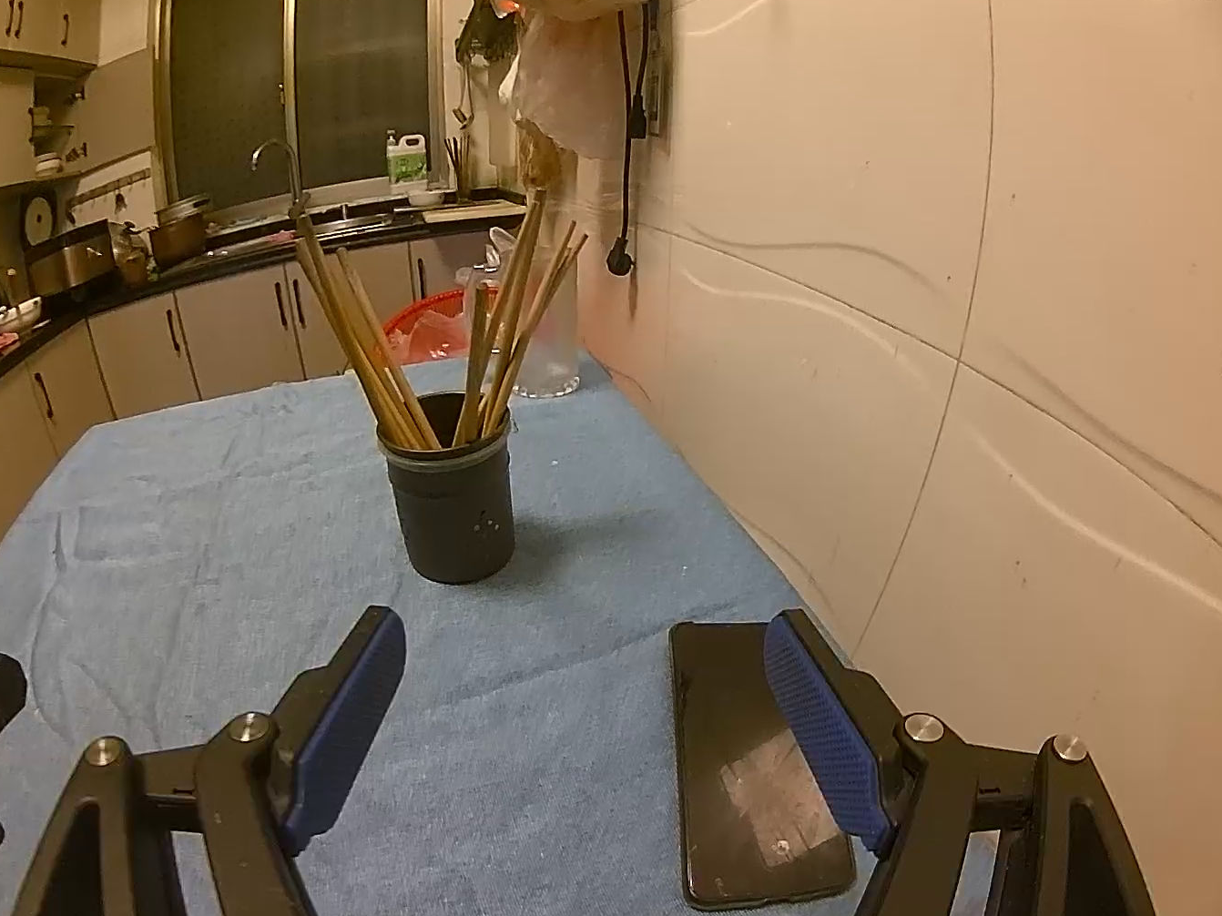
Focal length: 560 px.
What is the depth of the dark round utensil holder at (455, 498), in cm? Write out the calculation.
Actual size ≈ 7.1 cm
Edge pixels: (396, 510), (511, 492)
Apparent size = √((511 − 396)² + (510 − 492)²) = 116 px
Depth = focal length × actual size ÷ apparent size = 560 × 7.1 ÷ 116 = 34.3 cm
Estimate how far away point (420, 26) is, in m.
1.580
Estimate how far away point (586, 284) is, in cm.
103.1
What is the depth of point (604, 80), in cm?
64.0
